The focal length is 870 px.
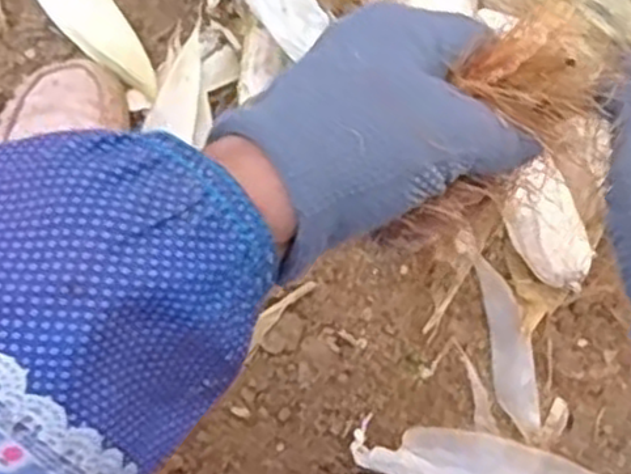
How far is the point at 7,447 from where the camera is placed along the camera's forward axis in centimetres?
23.3

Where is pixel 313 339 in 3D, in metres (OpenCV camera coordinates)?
(0.002, 0.078, 0.695)

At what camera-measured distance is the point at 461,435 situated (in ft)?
2.25

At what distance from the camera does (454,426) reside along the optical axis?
0.70 m

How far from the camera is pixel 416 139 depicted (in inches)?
10.06

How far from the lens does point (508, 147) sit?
0.29 meters

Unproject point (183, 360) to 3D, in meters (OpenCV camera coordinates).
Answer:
(-0.034, 0.033, 0.255)

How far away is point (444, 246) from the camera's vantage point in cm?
73.4

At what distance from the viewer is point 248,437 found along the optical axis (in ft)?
2.21

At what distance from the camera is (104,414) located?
0.797 feet

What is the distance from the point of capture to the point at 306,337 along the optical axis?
0.69 m

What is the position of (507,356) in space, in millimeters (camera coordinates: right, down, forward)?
(158, 98, 710)

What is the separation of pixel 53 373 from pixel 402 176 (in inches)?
4.12
